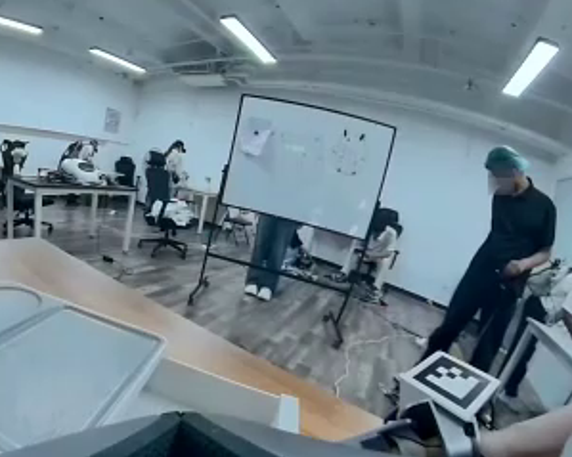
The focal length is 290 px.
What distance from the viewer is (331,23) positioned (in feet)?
14.321

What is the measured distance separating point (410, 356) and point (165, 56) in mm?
6777

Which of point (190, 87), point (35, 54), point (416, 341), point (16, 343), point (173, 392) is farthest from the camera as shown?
point (190, 87)

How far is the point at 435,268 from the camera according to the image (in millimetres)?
5006

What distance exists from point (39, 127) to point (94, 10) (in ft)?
8.247

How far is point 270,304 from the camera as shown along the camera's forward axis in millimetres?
2972

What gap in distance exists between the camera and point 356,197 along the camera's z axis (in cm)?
260.8

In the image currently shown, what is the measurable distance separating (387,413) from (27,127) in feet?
22.411

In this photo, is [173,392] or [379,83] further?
[379,83]

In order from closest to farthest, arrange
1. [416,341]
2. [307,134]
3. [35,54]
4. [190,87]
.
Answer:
[307,134]
[416,341]
[35,54]
[190,87]

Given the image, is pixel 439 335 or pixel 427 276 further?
pixel 427 276

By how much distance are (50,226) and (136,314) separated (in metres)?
3.938

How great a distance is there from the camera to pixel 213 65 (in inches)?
220.68

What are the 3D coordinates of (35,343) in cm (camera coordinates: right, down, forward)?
(-23.4, 10.8, 19.2)

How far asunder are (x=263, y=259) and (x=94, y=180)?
1982 mm

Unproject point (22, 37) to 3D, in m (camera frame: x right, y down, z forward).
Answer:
(-4.379, -3.930, 3.501)

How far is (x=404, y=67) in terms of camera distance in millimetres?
4805

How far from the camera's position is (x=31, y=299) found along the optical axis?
0.251 meters

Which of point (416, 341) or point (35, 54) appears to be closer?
point (416, 341)

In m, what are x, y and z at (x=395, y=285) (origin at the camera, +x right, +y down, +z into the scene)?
(1.889, 0.925, 5.122)

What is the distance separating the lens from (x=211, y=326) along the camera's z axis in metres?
2.143

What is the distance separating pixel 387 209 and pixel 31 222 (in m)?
5.375

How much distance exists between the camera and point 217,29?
4.482 meters
